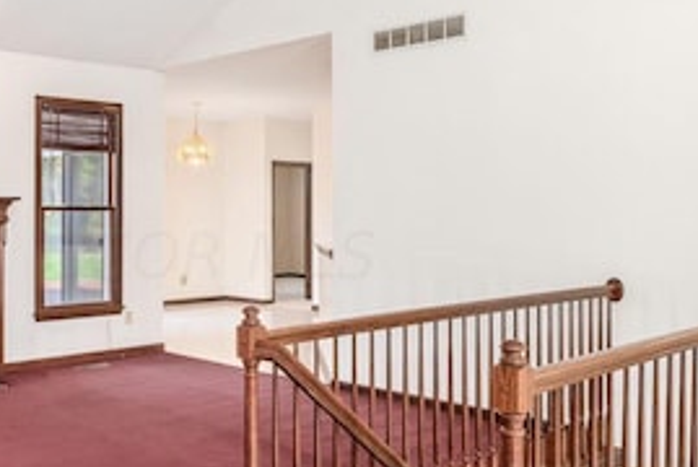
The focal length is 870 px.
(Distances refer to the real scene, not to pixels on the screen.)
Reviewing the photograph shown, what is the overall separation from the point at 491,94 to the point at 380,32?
3.34 feet

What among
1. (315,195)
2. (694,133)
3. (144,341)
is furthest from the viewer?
(315,195)

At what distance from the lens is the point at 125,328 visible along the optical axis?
7900 millimetres

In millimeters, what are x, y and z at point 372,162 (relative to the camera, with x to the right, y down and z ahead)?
(139, -504, 6274)

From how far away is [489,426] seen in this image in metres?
5.18

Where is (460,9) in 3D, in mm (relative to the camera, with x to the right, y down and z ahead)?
(683, -1438, 5792)

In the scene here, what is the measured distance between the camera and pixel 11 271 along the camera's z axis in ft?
22.9

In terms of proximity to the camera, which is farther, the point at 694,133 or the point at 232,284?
the point at 232,284

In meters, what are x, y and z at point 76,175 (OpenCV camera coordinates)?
(-2.46, -0.53, 7.55)

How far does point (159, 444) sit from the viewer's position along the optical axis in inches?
195

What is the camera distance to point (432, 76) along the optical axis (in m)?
5.94

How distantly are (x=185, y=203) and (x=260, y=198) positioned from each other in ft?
3.59

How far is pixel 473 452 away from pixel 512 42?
2525mm

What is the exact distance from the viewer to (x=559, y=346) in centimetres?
501

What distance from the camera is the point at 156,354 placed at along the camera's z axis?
8019 mm

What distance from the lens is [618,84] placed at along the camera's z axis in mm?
5126

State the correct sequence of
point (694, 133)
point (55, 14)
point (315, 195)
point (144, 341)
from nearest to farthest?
point (694, 133) → point (55, 14) → point (144, 341) → point (315, 195)

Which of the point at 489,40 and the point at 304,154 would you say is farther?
the point at 304,154

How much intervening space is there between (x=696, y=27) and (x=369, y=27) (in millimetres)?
2198

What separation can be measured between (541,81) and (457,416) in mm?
2100

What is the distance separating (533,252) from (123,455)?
272cm

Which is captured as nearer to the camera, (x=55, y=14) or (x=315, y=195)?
(x=55, y=14)

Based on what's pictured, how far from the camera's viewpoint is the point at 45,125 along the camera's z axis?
23.8 ft
